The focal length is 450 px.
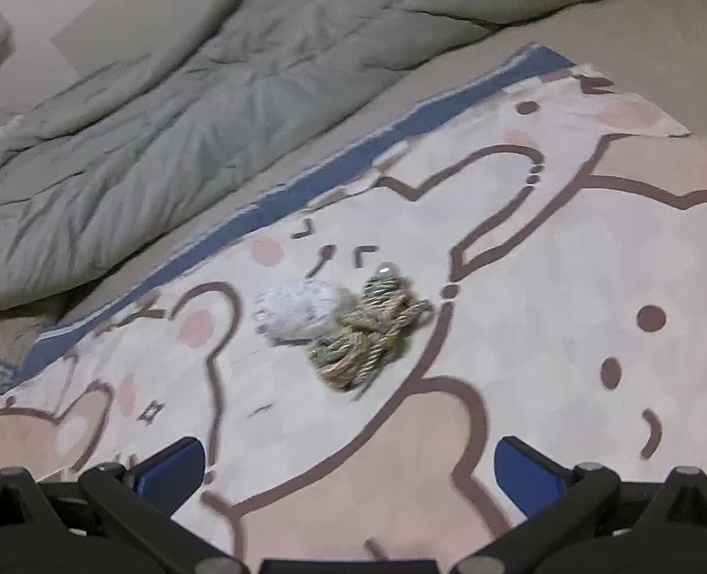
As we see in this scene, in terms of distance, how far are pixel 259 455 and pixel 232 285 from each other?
0.601 feet

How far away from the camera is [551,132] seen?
1.183ft

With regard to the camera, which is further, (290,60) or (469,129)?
(290,60)

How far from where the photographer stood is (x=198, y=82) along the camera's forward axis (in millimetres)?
701

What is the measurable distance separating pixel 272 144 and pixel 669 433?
570 mm

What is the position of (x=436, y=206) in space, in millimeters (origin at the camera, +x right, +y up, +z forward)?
(71, 70, 380)

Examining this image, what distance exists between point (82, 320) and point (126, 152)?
0.893 feet

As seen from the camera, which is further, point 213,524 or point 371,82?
point 371,82

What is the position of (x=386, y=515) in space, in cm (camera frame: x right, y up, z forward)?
(1.9, -13.0, 23.4)

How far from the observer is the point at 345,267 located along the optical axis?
38.6cm

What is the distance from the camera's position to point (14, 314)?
2.065 feet

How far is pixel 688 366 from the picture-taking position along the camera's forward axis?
0.198m

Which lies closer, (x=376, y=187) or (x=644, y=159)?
(x=644, y=159)

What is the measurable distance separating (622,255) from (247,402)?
29.6 centimetres

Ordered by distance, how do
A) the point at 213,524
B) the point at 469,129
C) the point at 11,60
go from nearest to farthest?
1. the point at 213,524
2. the point at 469,129
3. the point at 11,60

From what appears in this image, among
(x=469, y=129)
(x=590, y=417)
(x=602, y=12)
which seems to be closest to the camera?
(x=590, y=417)

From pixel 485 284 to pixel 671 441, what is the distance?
16.5 cm

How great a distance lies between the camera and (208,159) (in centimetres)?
60.2

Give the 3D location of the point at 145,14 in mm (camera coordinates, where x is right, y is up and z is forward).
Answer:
(-488, 663, 847)

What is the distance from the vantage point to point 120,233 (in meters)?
0.614

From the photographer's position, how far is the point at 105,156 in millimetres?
667

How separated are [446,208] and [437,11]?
1.238 feet

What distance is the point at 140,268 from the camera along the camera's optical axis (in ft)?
1.997
